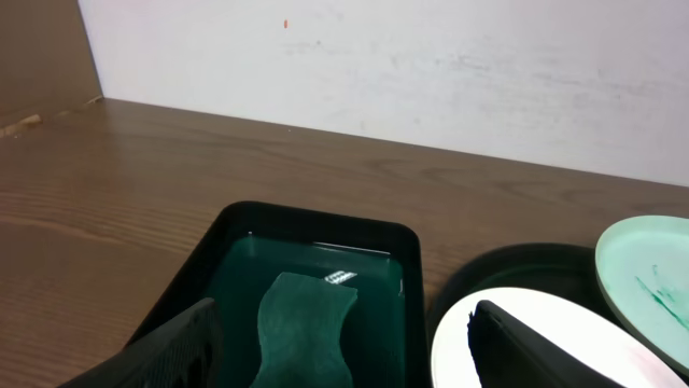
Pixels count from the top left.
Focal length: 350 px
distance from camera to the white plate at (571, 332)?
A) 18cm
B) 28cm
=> B
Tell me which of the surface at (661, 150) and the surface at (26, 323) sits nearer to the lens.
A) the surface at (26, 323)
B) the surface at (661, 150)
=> A
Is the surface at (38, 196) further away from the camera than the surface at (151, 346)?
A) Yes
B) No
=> A
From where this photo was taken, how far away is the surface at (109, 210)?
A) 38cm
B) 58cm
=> A
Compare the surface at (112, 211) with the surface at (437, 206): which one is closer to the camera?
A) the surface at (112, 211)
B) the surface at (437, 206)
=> A
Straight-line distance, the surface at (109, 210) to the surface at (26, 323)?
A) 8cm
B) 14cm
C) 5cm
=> B
